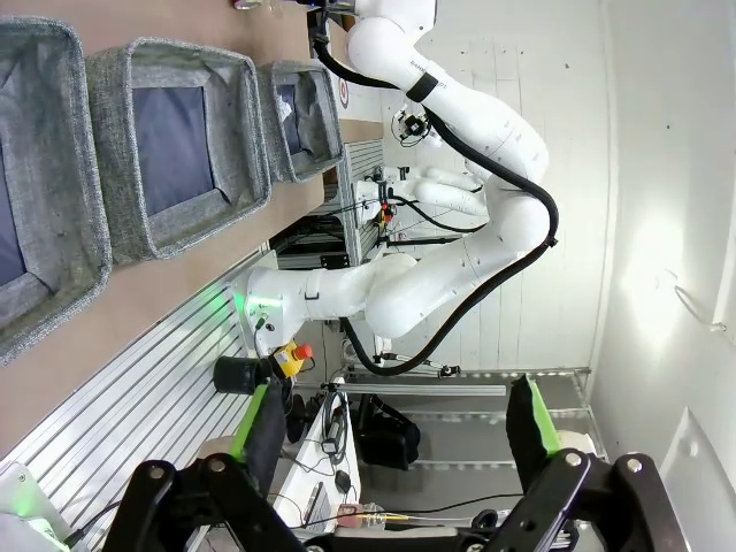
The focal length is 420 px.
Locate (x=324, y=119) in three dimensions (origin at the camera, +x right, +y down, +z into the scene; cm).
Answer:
(-10.2, -36.1, 87.0)

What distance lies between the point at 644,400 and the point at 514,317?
5.119 ft

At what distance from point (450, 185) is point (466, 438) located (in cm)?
235.4

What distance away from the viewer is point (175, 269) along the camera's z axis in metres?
0.496

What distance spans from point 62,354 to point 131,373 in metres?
0.289

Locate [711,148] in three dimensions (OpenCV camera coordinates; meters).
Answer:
(1.842, -0.722, 1.625)

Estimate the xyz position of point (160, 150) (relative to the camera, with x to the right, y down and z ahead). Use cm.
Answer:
(-25.8, -16.2, 44.8)

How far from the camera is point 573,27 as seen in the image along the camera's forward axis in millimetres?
2765

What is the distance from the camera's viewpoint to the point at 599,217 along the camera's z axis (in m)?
3.297

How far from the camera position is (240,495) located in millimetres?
87

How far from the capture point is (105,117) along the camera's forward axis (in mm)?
302

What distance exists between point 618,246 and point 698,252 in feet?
4.377

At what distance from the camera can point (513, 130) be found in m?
0.553

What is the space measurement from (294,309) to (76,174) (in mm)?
685

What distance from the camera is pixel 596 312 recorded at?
3.640 meters

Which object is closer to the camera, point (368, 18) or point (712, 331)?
point (368, 18)

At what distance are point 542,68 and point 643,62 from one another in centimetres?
93.7

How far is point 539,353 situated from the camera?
396.7 cm

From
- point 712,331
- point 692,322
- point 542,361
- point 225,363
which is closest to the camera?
point 225,363

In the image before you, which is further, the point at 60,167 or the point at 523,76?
the point at 523,76

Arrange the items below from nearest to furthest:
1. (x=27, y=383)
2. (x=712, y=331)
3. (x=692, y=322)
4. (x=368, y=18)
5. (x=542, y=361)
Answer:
1. (x=27, y=383)
2. (x=368, y=18)
3. (x=712, y=331)
4. (x=692, y=322)
5. (x=542, y=361)

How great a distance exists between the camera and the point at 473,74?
3129mm

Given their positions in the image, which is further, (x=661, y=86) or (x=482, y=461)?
(x=482, y=461)
